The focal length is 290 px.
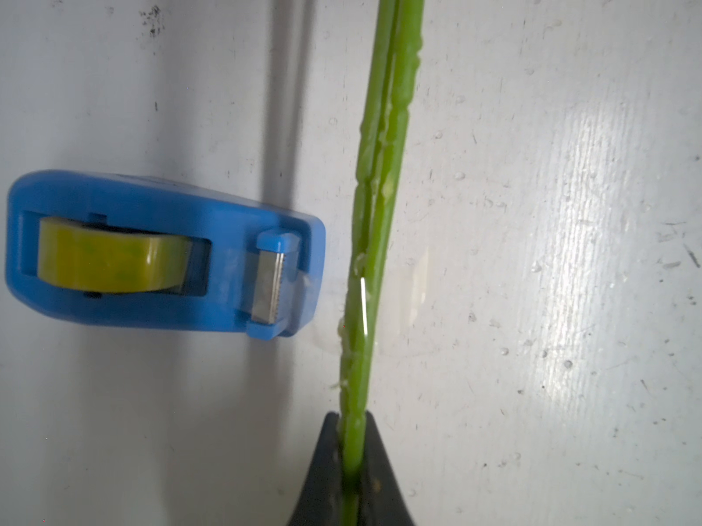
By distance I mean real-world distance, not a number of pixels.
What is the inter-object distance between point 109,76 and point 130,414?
17.4 centimetres

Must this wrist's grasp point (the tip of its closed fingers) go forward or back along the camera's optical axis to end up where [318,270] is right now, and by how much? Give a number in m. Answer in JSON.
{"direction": "forward", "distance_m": 0.044}

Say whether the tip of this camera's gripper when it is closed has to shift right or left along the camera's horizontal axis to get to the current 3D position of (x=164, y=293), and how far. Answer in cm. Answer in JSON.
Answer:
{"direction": "left", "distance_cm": 7.3}

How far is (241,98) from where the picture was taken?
5.67 inches

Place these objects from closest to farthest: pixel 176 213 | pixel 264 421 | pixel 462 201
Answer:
pixel 176 213 < pixel 462 201 < pixel 264 421

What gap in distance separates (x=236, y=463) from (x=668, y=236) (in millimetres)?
236

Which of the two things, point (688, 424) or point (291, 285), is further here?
point (688, 424)

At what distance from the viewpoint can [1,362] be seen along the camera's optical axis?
0.175 m

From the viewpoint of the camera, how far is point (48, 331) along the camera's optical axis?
170mm

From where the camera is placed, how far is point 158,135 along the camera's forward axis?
0.150 m

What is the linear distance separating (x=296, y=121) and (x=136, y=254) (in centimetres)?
8.8

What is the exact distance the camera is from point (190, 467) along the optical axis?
0.169 metres

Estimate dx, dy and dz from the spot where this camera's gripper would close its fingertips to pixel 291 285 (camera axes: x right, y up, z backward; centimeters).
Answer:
(-2.2, 4.0, -2.2)

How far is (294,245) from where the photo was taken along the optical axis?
0.376ft

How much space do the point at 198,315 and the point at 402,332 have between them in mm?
93

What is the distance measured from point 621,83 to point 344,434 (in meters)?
0.171

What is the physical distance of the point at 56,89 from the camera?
15.3cm

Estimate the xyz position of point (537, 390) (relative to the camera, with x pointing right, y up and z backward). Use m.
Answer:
(0.090, -0.057, -0.145)

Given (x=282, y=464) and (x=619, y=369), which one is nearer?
(x=619, y=369)

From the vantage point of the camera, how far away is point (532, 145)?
0.133m

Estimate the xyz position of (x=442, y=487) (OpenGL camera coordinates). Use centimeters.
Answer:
(4.7, -10.8, -15.5)

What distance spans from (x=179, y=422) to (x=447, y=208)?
181 millimetres

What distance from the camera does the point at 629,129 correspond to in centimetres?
12.8

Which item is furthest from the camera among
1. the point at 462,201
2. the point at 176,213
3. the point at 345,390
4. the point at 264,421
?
the point at 264,421

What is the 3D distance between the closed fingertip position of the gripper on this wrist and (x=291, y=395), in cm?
7.1

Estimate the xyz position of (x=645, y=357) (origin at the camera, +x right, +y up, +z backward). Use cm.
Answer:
(13.5, -4.0, -13.8)
